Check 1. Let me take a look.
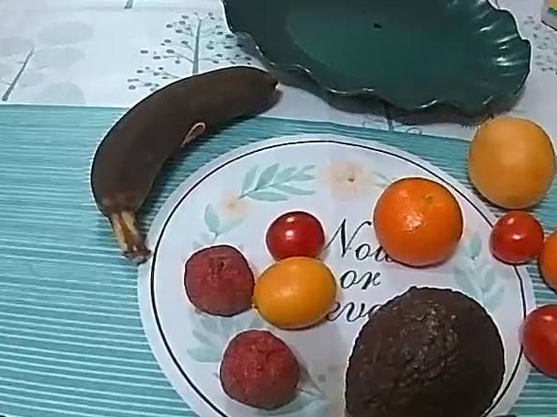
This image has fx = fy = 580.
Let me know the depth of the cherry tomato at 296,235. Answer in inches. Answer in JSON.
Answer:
{"result_in": 10.6}
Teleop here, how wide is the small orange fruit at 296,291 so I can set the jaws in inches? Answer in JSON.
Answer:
{"result_in": 1.4}
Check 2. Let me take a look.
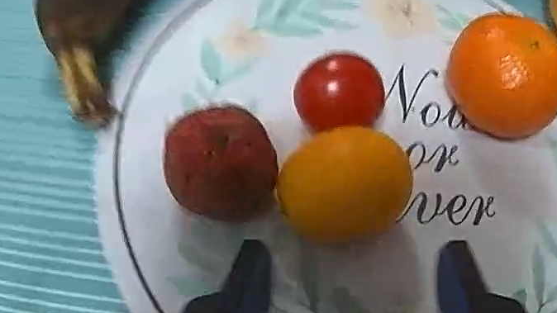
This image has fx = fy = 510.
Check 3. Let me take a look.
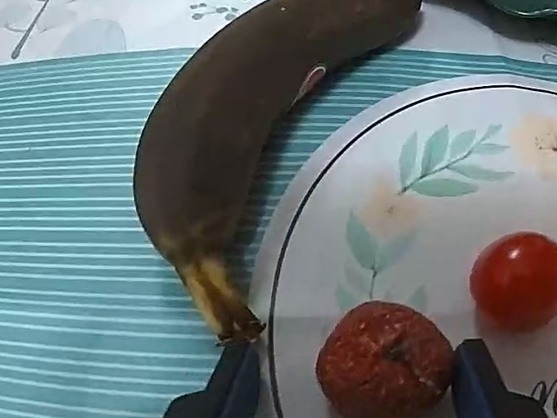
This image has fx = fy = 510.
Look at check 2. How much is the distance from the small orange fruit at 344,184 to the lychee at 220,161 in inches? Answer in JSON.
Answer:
{"result_in": 1.2}
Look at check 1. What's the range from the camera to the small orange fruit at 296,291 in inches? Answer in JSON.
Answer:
{"result_in": 9.7}
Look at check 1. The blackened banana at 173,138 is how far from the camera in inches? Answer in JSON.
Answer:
{"result_in": 12.0}
